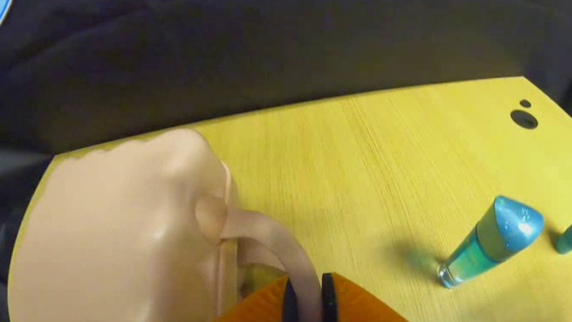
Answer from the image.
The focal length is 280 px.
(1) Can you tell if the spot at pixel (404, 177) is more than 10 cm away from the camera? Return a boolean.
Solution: true
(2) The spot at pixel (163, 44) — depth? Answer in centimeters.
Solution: roughly 32 cm
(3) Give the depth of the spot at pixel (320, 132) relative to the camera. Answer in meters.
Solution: roughly 0.39 m
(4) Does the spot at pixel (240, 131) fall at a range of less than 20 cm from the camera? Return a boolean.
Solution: false
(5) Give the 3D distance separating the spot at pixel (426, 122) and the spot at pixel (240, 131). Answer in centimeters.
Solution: roughly 29 cm
